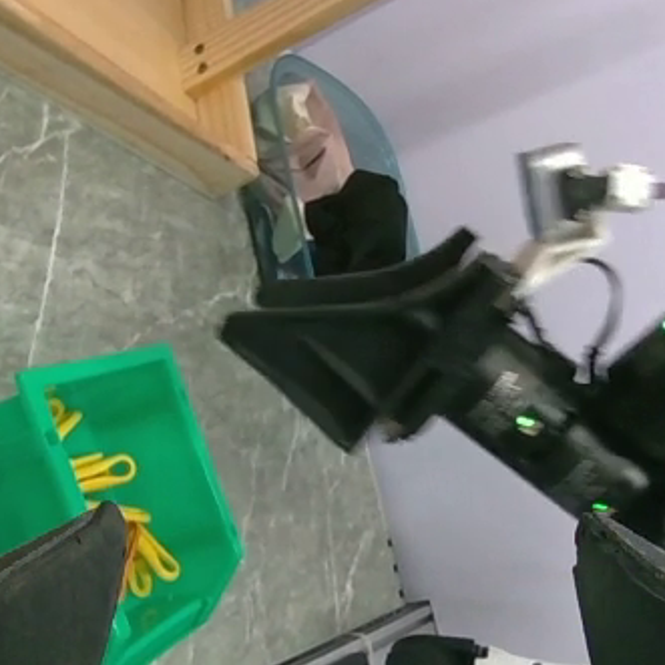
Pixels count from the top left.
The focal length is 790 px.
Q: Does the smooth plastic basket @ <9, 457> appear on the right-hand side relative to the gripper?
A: No.
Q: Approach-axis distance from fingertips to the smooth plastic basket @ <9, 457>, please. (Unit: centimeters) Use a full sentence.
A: The approach-axis offset between the TCP and the smooth plastic basket @ <9, 457> is 16.0 centimeters.
